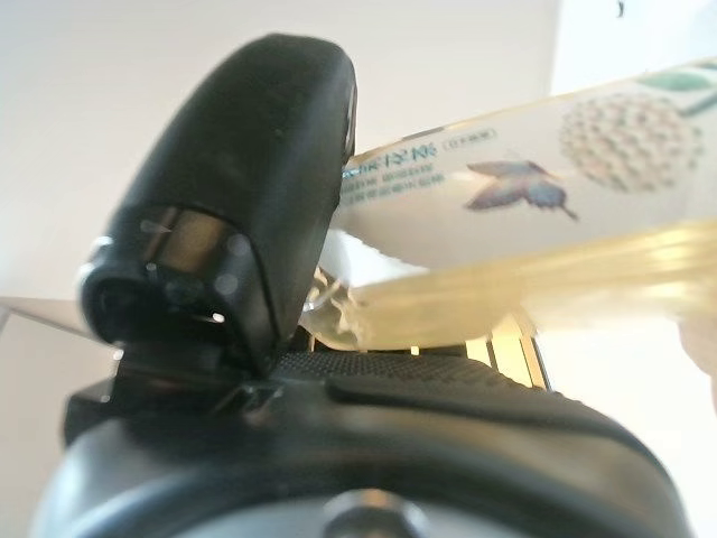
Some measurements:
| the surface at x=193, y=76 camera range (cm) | 23 |
